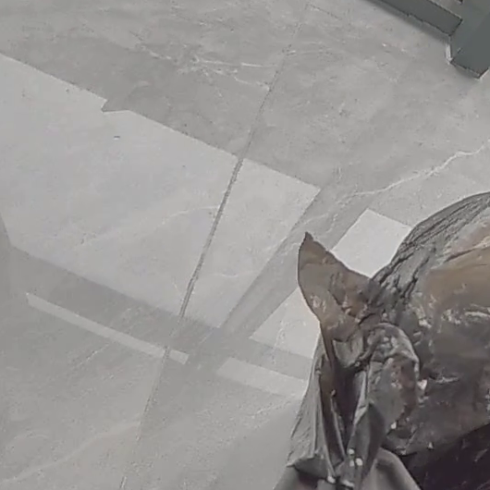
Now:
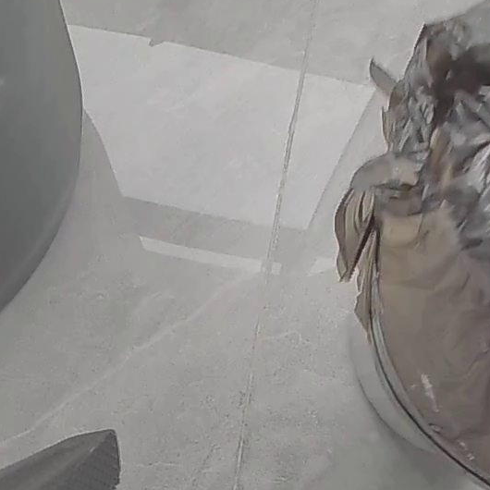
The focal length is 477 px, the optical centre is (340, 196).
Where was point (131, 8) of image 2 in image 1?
[63, 131]
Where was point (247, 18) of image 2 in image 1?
[172, 162]
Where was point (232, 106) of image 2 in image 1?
[138, 254]
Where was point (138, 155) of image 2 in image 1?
[38, 289]
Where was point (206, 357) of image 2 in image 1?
out of view
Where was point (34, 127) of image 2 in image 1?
out of view
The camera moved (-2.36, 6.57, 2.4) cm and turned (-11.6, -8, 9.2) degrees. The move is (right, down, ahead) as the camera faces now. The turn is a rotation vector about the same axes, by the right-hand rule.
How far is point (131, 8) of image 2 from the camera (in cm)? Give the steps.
Same point in image 1: (63, 131)
Lens distortion: too large to triangulate
Estimated depth: about 41.0 cm
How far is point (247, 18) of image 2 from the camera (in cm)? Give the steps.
Same point in image 1: (172, 162)
Lens distortion: too large to triangulate
Estimated depth: about 43.8 cm
